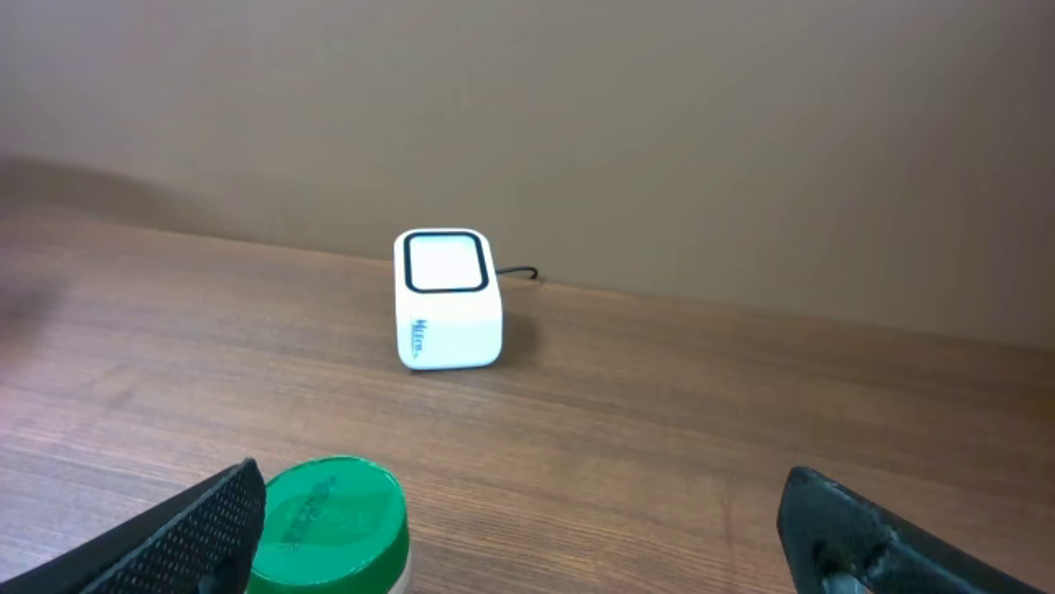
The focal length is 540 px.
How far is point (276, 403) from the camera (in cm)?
40.7
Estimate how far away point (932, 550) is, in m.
0.064
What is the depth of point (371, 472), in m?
0.237
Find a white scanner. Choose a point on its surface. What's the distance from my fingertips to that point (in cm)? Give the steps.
Where the fingertips would meet: at (521, 491), depth ≈ 9.5 cm
White scanner: at (449, 297), depth ≈ 44.9 cm
Ahead = object depth − fingertip depth = 44.9 − 9.5 = 35.4 cm
Right of the fingertips ≈ -6.1 cm
Down from the fingertips ≈ -3.3 cm
Distance = √(ahead² + right² + down²) = √(35.4² + (-6.1)² + (-3.3)²) = 36.1 cm
